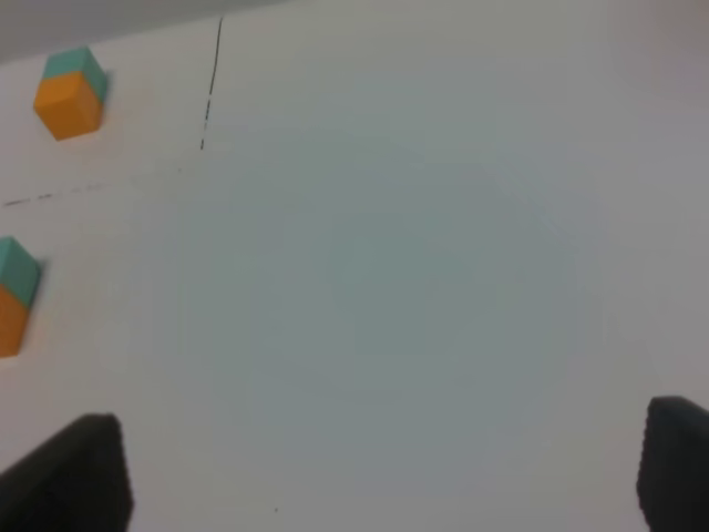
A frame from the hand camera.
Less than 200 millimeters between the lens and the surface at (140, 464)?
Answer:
No.
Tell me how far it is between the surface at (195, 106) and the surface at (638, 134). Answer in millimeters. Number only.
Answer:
370
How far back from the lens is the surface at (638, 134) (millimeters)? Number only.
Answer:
465
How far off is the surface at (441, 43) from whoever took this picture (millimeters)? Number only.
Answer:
579
